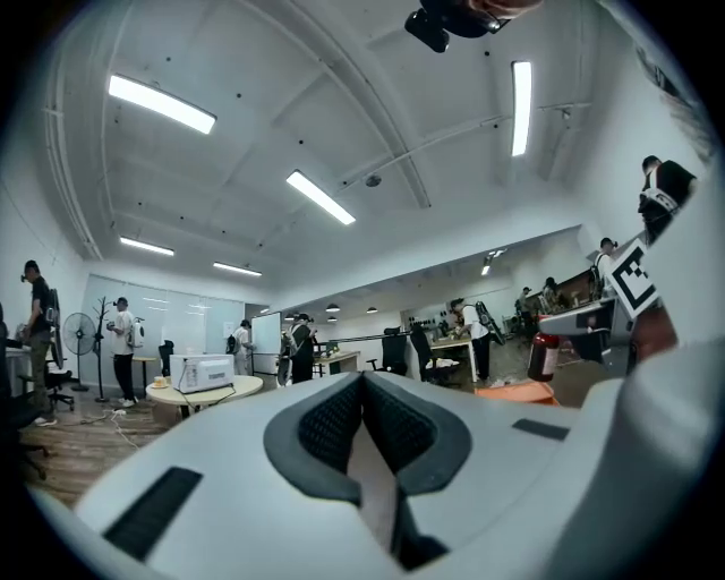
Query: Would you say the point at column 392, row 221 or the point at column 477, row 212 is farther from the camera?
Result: point at column 392, row 221
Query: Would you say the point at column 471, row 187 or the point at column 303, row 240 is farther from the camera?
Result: point at column 303, row 240
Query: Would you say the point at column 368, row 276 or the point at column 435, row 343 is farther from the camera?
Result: point at column 368, row 276
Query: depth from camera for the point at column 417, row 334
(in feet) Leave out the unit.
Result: 8.9
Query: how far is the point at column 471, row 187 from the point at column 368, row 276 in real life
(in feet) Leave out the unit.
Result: 9.3
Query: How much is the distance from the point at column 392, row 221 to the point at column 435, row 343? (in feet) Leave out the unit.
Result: 8.9
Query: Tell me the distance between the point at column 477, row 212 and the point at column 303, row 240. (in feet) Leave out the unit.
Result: 13.3
